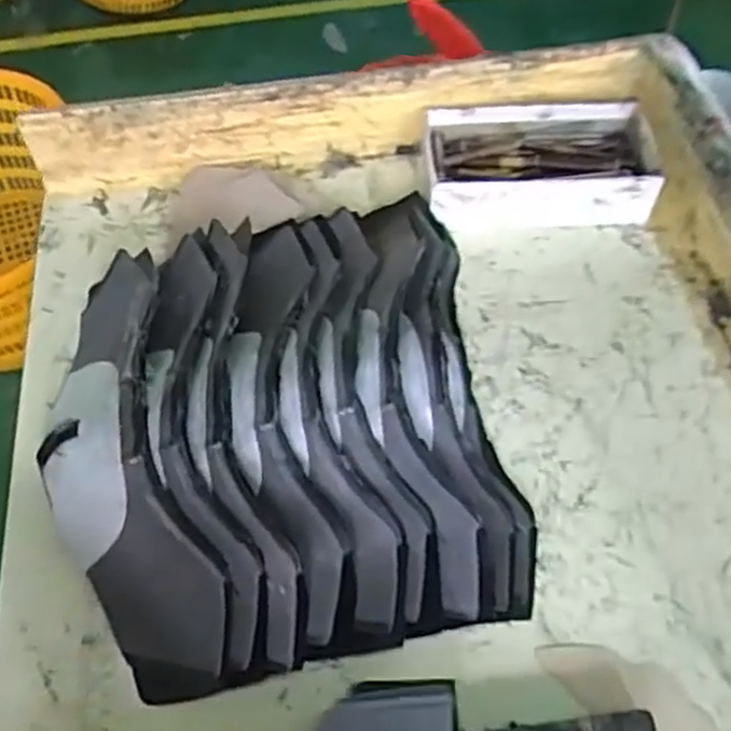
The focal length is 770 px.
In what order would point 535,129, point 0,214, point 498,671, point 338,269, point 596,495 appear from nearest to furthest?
point 498,671
point 596,495
point 338,269
point 535,129
point 0,214

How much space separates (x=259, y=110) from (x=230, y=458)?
0.317 metres

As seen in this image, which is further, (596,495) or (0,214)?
(0,214)

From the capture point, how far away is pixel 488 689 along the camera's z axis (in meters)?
0.446

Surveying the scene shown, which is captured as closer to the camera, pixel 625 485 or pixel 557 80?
pixel 625 485

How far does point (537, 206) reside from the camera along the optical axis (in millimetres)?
624

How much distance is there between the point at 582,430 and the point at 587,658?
0.156 meters

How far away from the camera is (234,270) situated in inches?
21.88

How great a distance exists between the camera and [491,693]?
444mm

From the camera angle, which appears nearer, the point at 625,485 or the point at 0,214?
the point at 625,485

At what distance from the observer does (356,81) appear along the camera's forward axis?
0.636 metres

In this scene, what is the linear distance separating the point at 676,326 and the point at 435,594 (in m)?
0.292

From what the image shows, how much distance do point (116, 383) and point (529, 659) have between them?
31.6 cm

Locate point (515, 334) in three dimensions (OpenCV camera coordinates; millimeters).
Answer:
(114, -23, 586)

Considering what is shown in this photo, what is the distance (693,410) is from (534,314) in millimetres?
135

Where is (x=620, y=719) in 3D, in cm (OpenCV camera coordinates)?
(13.7, 19.1, 41.5)

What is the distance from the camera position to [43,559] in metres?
0.512

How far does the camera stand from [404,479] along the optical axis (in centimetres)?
48.4

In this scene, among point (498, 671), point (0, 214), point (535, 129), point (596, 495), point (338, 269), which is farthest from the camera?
point (0, 214)

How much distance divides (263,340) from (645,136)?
36.6cm

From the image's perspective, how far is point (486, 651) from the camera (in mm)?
462

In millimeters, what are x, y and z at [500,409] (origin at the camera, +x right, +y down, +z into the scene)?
(97, 31, 554)

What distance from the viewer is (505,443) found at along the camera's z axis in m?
0.534
